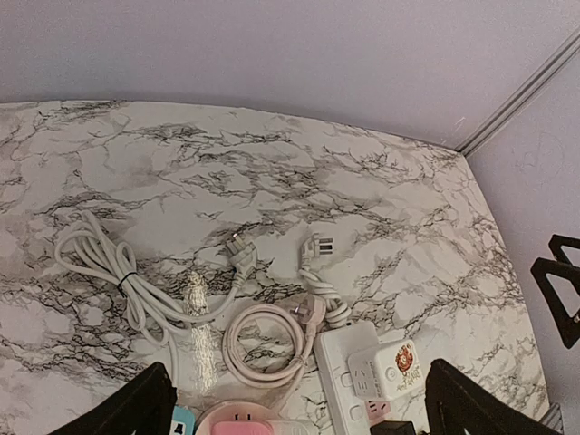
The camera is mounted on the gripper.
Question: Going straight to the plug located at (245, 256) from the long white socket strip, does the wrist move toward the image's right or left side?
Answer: Left

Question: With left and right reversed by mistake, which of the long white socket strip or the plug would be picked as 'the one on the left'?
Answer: The long white socket strip

